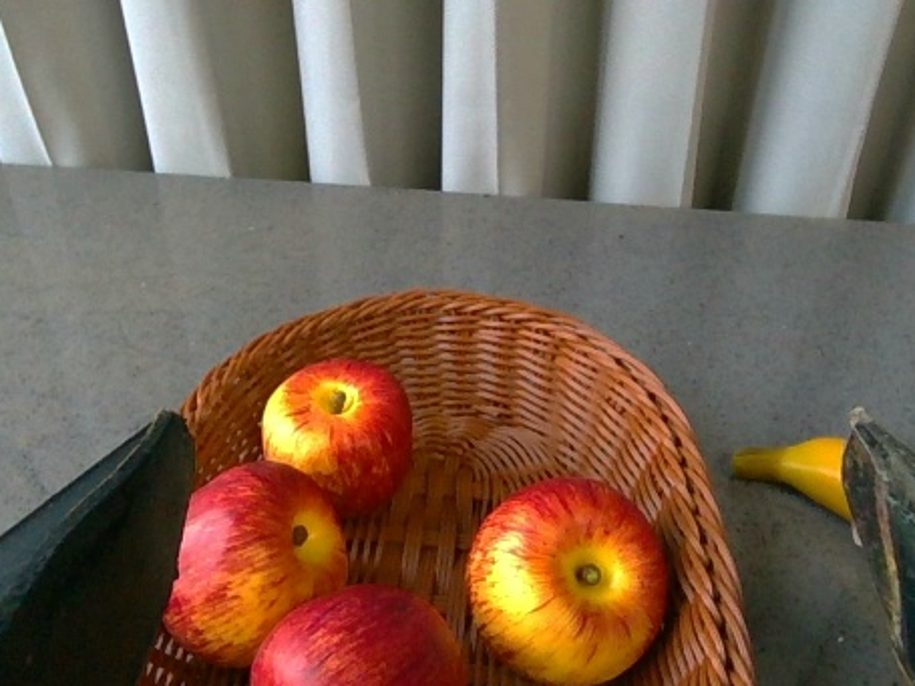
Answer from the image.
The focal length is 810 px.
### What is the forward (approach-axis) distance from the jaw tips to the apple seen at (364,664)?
0.067 m.

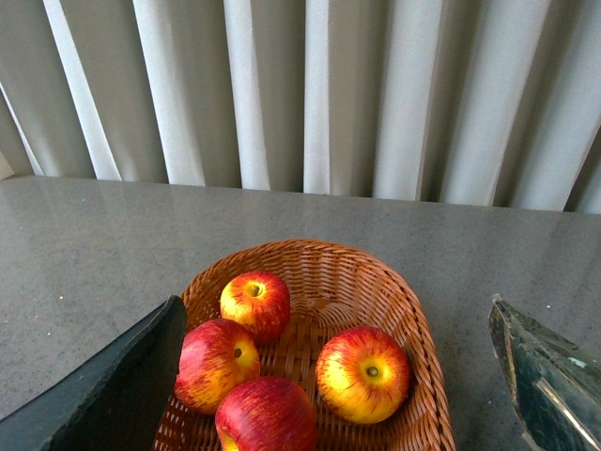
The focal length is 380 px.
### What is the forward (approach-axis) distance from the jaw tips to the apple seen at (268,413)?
0.067 m.

